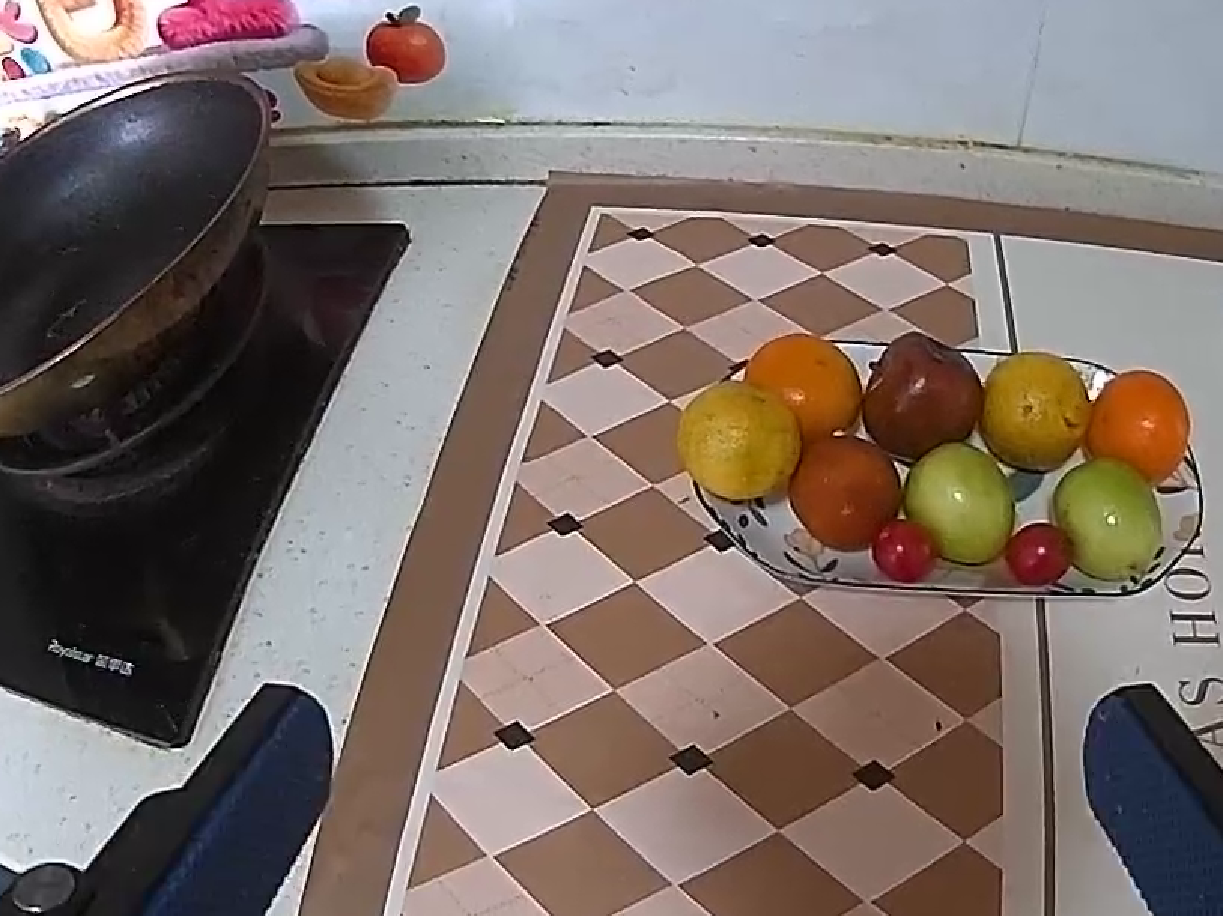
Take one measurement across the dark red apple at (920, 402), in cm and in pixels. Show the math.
True size ≈ 6.0 cm
Edges: (870, 378), (975, 428)
Size in the image = √((975 − 870)² + (428 − 378)²) = 116 px
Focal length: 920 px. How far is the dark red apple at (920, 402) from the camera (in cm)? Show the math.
Distance = focal length × true size / size in the image = 920 × 6.0 / 116 = 47.6 cm
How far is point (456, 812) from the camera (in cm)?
38.6
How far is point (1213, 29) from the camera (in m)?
0.52
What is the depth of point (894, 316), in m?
0.58
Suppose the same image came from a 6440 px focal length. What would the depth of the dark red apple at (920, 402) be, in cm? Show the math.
Distance = focal length × true size / size in the image = 6440 × 6.0 / 116 = 333.1 cm
